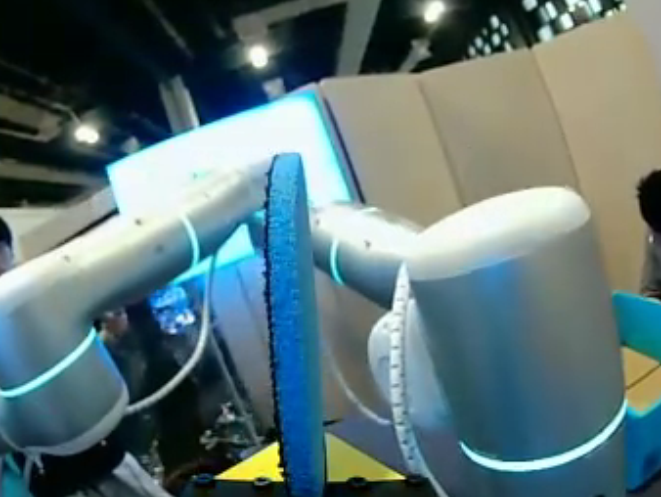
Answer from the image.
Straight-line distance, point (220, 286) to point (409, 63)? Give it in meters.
Looks like 4.678 m.

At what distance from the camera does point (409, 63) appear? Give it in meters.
Approximately 5.444 m.

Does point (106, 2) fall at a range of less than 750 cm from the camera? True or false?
True

